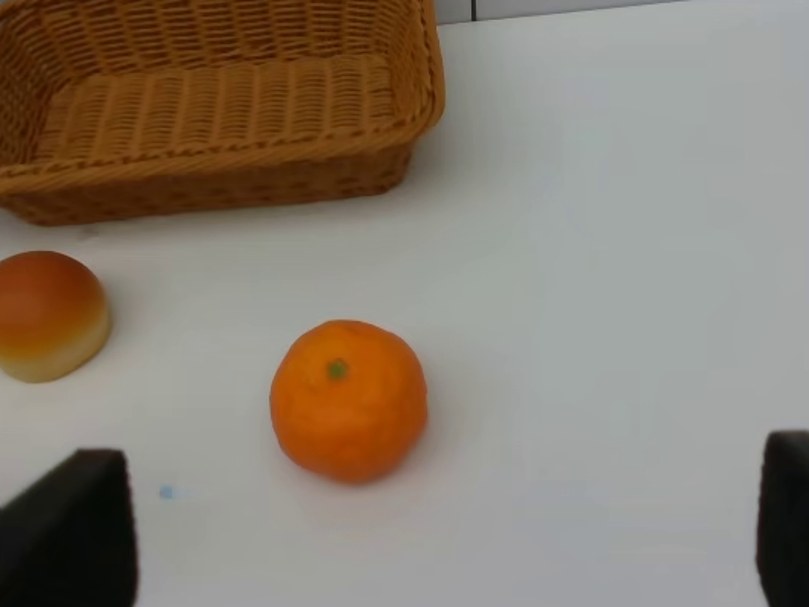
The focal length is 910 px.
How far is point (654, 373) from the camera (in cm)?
44.8
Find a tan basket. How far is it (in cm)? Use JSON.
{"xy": [271, 84], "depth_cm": 62.4}
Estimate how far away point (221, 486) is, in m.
0.428
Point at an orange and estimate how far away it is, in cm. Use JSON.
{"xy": [348, 403], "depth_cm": 39.5}
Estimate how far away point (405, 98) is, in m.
0.568
